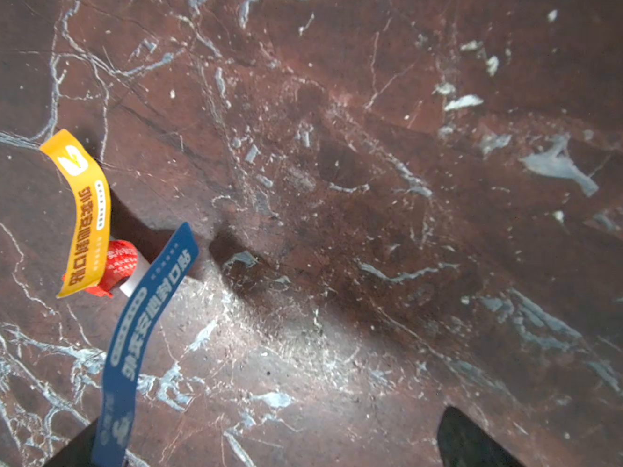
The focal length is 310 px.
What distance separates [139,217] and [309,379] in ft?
0.352

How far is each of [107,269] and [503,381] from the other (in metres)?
0.169

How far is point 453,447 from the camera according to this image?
0.090 m

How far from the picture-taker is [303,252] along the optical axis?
0.137m

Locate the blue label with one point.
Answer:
[149,308]

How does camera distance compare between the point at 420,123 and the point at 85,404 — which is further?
the point at 85,404

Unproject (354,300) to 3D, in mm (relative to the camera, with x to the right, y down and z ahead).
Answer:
(17, 27, 136)

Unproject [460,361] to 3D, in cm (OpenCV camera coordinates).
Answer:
(6.0, 4.9, 13.4)

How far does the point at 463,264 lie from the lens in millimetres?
130

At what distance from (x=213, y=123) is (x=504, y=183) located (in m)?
0.118

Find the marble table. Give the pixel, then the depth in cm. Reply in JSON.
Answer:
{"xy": [372, 163], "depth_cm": 13.0}

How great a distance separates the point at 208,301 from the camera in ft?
0.474

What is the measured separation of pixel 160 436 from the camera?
156 mm

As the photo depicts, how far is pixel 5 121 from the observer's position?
0.487 ft

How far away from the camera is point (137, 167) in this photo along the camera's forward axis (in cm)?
14.2

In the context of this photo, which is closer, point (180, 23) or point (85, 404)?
point (180, 23)

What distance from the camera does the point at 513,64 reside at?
0.122 m

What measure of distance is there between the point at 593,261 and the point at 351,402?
0.344ft
